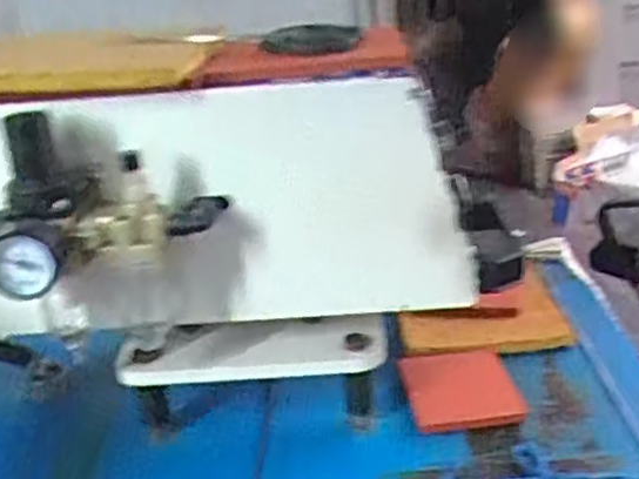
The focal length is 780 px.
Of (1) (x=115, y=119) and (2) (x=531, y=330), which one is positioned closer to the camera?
(1) (x=115, y=119)

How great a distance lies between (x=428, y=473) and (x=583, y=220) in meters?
1.65

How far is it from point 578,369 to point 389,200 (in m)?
0.23

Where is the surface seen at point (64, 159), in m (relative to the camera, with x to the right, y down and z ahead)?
(-0.155, -0.049, 0.476)

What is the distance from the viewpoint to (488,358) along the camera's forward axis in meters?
0.64

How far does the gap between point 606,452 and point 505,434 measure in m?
0.07

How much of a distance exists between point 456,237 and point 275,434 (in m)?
0.19

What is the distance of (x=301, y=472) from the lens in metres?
0.52

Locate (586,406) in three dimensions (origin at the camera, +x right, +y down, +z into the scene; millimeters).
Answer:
(196, 123, 574)

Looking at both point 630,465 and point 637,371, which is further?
point 637,371

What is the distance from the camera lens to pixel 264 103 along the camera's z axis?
0.47 meters

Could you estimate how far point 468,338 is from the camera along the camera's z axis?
652 mm

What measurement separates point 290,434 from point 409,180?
20.1cm

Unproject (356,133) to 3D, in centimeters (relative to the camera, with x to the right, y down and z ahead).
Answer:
(2.2, -6.3, 46.5)

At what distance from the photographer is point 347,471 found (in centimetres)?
52.9

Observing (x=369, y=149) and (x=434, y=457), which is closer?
(x=369, y=149)

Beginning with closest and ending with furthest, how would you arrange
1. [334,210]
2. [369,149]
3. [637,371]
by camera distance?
[369,149] < [334,210] < [637,371]

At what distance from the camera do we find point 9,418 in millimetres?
597

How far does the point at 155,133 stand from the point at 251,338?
155 mm

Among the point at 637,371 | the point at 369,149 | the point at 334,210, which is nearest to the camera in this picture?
the point at 369,149

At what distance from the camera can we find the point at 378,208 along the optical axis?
1.689 ft

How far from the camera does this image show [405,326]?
2.114ft

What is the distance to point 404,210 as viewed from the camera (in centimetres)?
51.4
